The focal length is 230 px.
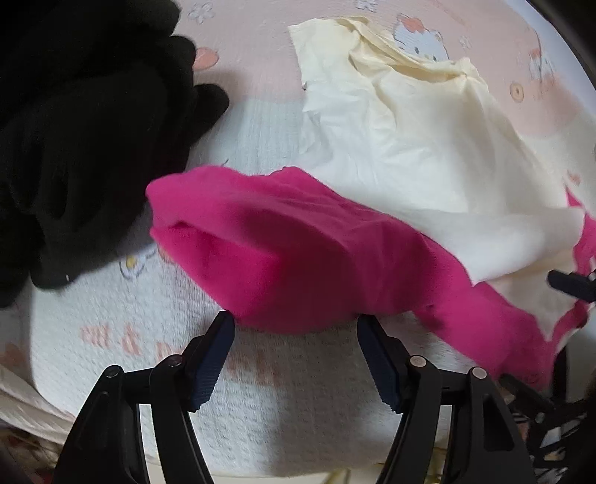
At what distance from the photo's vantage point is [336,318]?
0.372ft

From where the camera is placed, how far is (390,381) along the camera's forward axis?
2.59 inches

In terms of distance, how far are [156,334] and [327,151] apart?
0.673ft

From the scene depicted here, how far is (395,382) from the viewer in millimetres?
62

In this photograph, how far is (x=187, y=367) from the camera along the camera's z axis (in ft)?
0.22

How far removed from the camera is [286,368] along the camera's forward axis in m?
0.12

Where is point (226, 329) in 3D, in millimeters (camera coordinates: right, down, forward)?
(-33, 38, 101)

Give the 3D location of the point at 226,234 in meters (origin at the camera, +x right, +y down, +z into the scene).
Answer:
(-0.033, -0.008, 0.108)

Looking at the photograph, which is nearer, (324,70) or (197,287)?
(197,287)

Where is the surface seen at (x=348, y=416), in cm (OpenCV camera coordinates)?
(3.1, 9.7, 10.5)

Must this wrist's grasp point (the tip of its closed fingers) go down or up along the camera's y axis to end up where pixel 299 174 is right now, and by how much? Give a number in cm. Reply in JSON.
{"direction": "up", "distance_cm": 8.3}

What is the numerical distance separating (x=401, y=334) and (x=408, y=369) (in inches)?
2.58

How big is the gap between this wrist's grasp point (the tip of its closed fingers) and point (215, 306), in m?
0.05

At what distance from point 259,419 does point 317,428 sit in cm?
3.4

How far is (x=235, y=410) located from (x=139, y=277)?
112 millimetres

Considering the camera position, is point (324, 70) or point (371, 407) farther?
point (324, 70)

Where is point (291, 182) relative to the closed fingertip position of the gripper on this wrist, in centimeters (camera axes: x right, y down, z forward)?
(-0.2, -7.7, 0.7)

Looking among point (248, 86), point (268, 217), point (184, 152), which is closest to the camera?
point (268, 217)

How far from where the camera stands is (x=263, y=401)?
0.11 m

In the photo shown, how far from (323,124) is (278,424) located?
0.857 ft

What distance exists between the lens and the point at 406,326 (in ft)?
0.42

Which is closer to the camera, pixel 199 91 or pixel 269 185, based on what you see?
pixel 269 185

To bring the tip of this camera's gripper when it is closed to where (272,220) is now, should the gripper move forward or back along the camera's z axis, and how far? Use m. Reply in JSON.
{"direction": "back", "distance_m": 0.028}

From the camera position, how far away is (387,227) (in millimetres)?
101

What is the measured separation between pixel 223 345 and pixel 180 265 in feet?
0.20

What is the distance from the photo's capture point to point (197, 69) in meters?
0.30

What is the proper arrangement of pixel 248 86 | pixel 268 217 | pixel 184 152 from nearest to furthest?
pixel 268 217 < pixel 184 152 < pixel 248 86
